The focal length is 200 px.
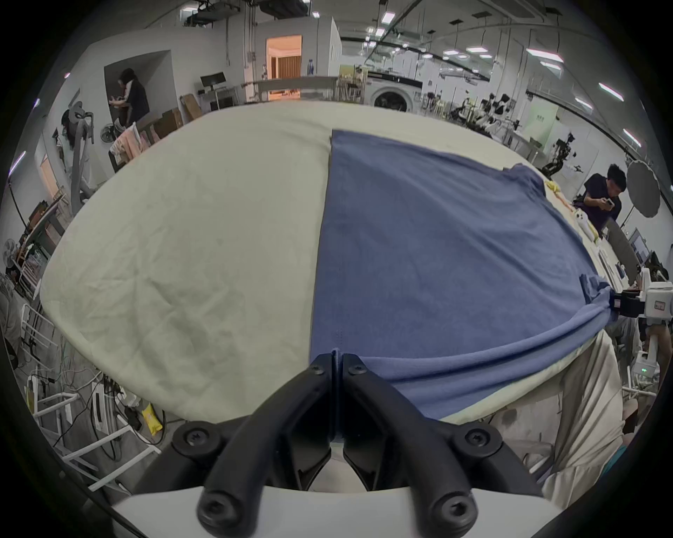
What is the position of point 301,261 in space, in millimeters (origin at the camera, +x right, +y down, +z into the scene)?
(-28, -7, 159)

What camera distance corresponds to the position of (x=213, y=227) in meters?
0.17

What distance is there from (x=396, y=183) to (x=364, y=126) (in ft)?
0.97

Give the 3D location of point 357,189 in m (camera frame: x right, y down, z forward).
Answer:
(0.024, -0.096, 0.226)

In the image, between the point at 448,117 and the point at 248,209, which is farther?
the point at 448,117

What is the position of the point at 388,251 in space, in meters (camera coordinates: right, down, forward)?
(0.048, -0.017, 0.182)

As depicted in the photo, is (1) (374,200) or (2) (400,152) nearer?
(1) (374,200)

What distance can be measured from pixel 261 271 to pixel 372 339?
0.333ft

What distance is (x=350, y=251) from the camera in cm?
17.7

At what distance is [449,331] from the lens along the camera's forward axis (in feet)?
0.51

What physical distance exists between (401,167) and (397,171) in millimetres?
20

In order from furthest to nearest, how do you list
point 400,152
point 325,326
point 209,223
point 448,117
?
1. point 448,117
2. point 400,152
3. point 209,223
4. point 325,326

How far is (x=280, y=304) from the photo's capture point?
13.8 cm

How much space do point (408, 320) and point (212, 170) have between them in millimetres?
328

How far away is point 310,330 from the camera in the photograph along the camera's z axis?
0.14 meters

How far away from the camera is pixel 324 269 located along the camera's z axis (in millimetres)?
165

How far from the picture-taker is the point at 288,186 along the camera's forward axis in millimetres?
219

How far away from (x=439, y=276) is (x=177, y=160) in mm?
495

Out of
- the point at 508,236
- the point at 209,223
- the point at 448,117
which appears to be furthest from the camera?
the point at 448,117

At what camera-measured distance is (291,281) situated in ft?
0.48

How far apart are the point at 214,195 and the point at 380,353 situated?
0.25 meters

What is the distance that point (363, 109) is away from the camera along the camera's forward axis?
24.87 inches
